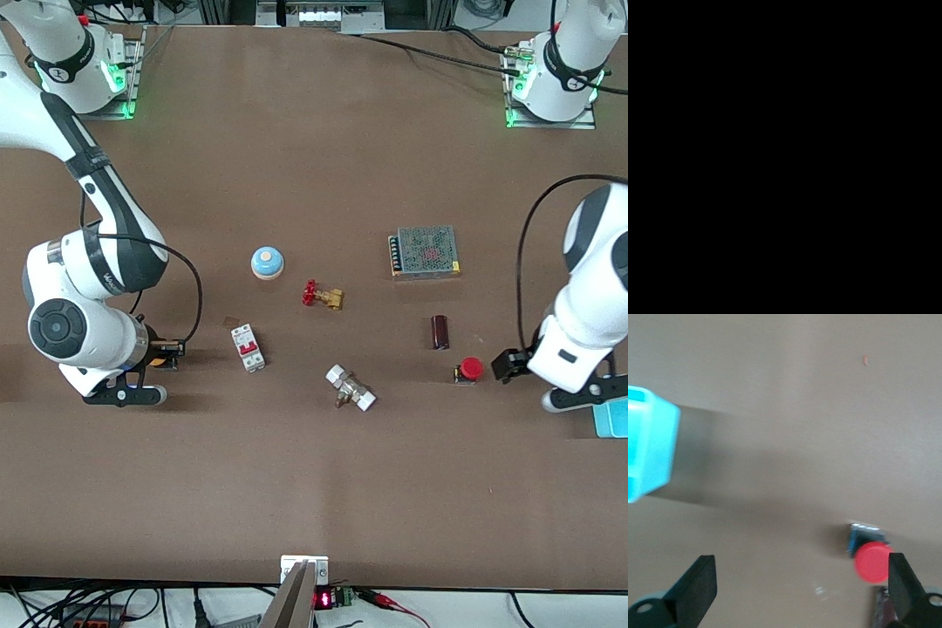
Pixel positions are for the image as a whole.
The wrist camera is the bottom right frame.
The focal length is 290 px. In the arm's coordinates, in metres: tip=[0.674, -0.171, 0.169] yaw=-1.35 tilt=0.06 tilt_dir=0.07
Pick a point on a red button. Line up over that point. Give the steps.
Red button: at (872, 560)
Where the gripper would land: (812, 498)
Error right in the picture ≈ 0.056 m
Error up in the picture ≈ -0.042 m
Picture right, in the arm's axes = (cos(yaw), sin(yaw)) = (cos(-1.35), sin(-1.35)) = (0.219, -0.976)
Picture up, in the arm's axes = (-sin(yaw), cos(yaw)) = (0.976, 0.219)
Move = error right * picture right + error up * picture up = 0.056 * (0.219, -0.976) + (-0.042) * (0.976, 0.219) = (-0.029, -0.064) m
Target = tip + move = (0.674, -0.171) + (-0.029, -0.064) = (0.645, -0.235) m
Distance to move = sqrt((-0.029)^2 + (-0.064)^2) = 0.070 m
Lined up before the move (within 0.02 m)? 0.070 >= 0.02, so no
